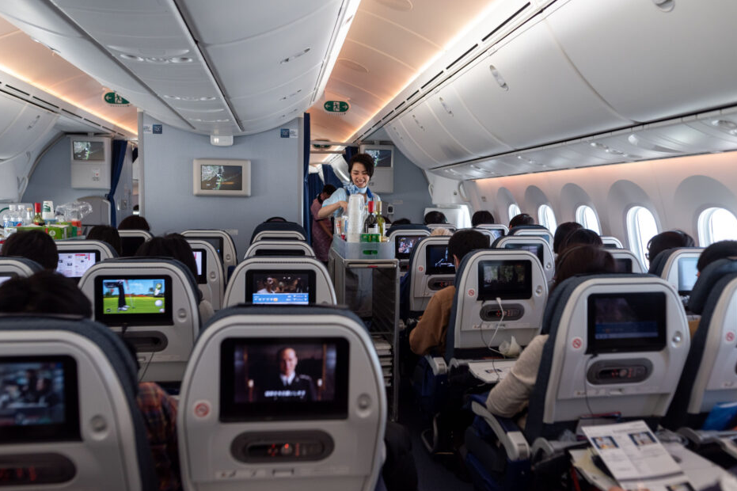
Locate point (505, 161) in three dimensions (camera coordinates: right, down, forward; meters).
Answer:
(2.59, -1.58, 10.02)

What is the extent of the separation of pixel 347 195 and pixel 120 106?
10.1m

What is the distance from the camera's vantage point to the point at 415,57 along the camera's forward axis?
861 centimetres

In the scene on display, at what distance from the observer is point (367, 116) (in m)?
15.1

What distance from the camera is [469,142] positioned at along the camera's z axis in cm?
968

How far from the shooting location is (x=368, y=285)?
5.68 meters

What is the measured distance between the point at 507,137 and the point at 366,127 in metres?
7.36

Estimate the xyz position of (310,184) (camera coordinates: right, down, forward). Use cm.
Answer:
(-334, -354, 3051)

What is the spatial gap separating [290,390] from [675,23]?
12.0 feet

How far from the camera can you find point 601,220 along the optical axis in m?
9.34

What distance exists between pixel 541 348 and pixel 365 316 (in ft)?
9.97

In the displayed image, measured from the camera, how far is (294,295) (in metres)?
3.70

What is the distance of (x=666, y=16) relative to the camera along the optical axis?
3699mm

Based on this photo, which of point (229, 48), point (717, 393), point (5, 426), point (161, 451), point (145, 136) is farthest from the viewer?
point (145, 136)

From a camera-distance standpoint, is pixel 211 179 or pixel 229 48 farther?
pixel 211 179

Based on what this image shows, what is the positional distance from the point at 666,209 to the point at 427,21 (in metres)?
4.24

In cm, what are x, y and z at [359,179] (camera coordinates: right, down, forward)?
(-9, -66, 524)

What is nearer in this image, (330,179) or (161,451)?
(161,451)

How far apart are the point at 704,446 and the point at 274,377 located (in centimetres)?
217

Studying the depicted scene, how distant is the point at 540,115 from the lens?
6569 mm

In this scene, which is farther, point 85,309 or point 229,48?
point 229,48

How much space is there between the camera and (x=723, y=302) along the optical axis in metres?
2.50

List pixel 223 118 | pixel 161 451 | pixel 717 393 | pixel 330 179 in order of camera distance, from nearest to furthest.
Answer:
1. pixel 161 451
2. pixel 717 393
3. pixel 223 118
4. pixel 330 179
